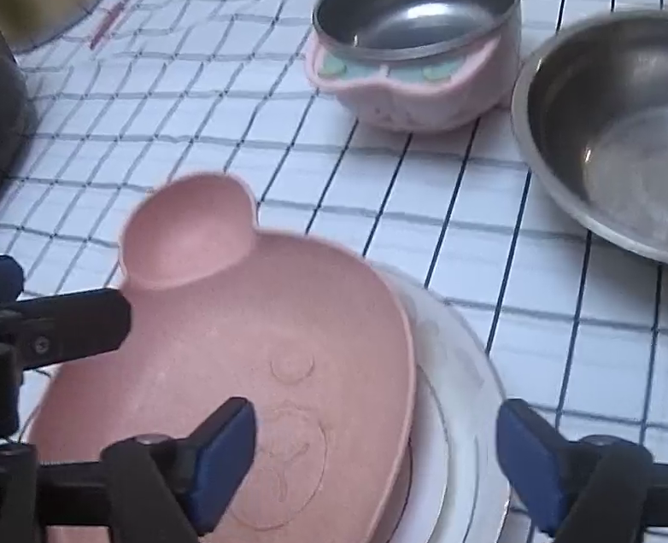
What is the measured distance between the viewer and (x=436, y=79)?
0.308 metres

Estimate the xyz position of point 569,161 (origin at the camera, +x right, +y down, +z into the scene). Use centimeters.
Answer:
(12.4, -5.8, 31.7)

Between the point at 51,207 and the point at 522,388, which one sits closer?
the point at 522,388

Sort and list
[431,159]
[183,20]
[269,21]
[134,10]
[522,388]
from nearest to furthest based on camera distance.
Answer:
[522,388], [431,159], [269,21], [183,20], [134,10]

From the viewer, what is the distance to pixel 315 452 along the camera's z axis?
25.9 centimetres

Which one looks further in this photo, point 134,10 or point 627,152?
point 134,10

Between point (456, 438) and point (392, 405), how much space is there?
3.1cm

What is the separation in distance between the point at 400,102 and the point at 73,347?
0.727ft

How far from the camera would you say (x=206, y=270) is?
309 millimetres

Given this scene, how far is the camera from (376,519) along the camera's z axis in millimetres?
223

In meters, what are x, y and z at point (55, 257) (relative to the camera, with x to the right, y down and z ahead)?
(-0.191, -0.009, 0.408)

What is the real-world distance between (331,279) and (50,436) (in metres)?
0.148

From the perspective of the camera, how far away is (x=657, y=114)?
0.336 m

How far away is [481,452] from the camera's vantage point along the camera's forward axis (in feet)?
0.789

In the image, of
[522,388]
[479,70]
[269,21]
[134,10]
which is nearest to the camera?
[522,388]

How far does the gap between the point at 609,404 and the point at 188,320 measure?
20.1 cm

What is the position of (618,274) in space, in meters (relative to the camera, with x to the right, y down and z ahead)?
(0.140, 0.002, 0.291)

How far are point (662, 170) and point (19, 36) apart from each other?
2.099 ft

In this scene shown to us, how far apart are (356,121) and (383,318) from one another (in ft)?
0.591

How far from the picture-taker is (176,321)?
1.001 feet

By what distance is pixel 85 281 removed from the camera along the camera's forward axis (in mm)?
384

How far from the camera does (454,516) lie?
0.232m

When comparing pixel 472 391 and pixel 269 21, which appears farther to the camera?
pixel 269 21
